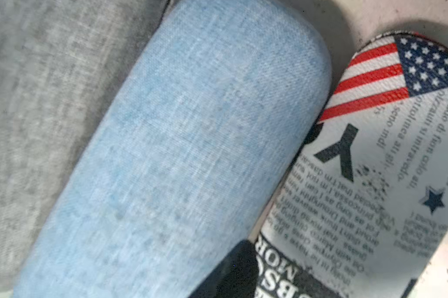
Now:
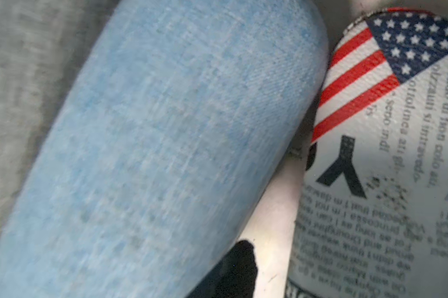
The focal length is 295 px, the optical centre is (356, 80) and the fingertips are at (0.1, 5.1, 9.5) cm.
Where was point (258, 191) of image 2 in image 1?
[269, 193]
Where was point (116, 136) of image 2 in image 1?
[150, 146]
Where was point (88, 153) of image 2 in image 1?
[125, 160]
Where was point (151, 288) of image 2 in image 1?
[174, 279]
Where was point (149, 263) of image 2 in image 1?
[173, 257]
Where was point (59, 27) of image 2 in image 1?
[105, 53]
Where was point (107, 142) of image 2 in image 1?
[142, 150]
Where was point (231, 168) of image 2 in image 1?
[247, 174]
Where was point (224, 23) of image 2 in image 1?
[245, 52]
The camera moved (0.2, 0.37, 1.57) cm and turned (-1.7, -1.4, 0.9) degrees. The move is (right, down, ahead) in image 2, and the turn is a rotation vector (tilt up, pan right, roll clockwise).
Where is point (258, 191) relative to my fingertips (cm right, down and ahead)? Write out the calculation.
In image 1: (269, 193)
Lens distortion: small
Without the rotation = (269, 193) rotated by (1.7, 1.4, -0.9) degrees = (279, 184)
Disparity in x = 279 - 258 = 21 px
Pixels from centre = 279 - 356 = -77 px
Depth = (focal length × move right - pixels from centre × move ahead) / disparity = (295 × 0.2 - (-77) × 1.57) / 21 = (59 - (-120.89)) / 21 = 179.89 / 21 = 8.6 cm
Right of the camera ≈ -2.9 cm
Down from the camera ≈ 3.0 cm
Offset = (right, down, depth) - fingertips = (-2.9, 3.0, 8.6) - (0.1, 5.1, 9.5) = (-3.0, -2.1, -0.9) cm
Would closing now pinch that exact spot? no
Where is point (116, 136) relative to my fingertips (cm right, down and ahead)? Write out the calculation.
In image 1: (150, 146)
Lens distortion: small
Without the rotation = (150, 146) rotated by (1.7, 1.4, -0.9) degrees = (163, 139)
Disparity in x = 163 - 116 = 47 px
Pixels from centre = 163 - 356 = -193 px
Depth = (focal length × move right - pixels from centre × move ahead) / disparity = (295 × 0.2 - (-193) × 1.57) / 47 = (59 - (-303.01)) / 47 = 362.01 / 47 = 7.7 cm
Right of the camera = (x - centre x) × depth / focal length = (116 - 356) × 7.7 / 295 = -6.3 cm
Down from the camera = (y - centre y) × depth / focal length = (136 - 80) × 7.7 / 295 = 1.5 cm
Offset = (right, down, depth) - fingertips = (-6.3, 1.5, 7.7) - (0.1, 5.1, 9.5) = (-6.4, -3.6, -1.8) cm
Would closing now pinch that exact spot? no
